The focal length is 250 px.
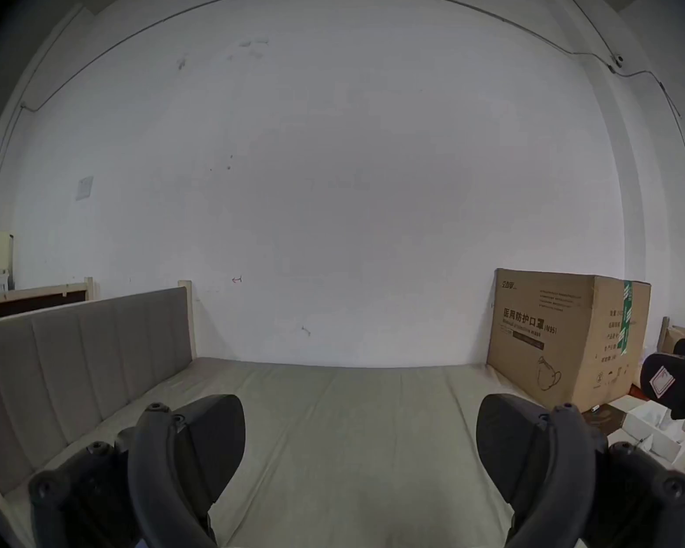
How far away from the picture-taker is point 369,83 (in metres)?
1.06

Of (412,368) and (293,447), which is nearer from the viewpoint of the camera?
(293,447)

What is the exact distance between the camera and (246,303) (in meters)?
1.09

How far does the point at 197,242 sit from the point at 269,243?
1.238 feet

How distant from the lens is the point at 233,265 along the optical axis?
1.09 meters

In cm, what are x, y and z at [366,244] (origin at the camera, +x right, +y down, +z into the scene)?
(10.4, -13.0, 108.9)

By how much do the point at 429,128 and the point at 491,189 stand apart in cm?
44.4

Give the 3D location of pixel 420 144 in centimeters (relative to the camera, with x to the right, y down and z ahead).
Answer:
(36.9, -63.7, 107.1)

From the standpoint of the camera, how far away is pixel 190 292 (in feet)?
3.53

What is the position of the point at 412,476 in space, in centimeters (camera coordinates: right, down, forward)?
(14.8, 45.1, 41.6)

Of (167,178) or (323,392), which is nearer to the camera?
(323,392)

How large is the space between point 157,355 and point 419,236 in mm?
1231

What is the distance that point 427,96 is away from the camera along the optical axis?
105.7 centimetres

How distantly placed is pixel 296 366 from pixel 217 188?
924 millimetres

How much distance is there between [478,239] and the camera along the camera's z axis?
1.09 metres

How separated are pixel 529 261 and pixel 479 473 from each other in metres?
1.13

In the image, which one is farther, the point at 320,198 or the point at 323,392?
the point at 320,198

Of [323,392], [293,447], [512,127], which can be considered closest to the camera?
[293,447]

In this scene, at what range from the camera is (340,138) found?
1070mm

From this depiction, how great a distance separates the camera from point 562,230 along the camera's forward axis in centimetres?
108.6

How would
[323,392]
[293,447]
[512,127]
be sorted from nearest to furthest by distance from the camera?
[293,447]
[323,392]
[512,127]

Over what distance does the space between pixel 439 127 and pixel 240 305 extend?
1305mm

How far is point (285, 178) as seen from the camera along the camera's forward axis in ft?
3.53
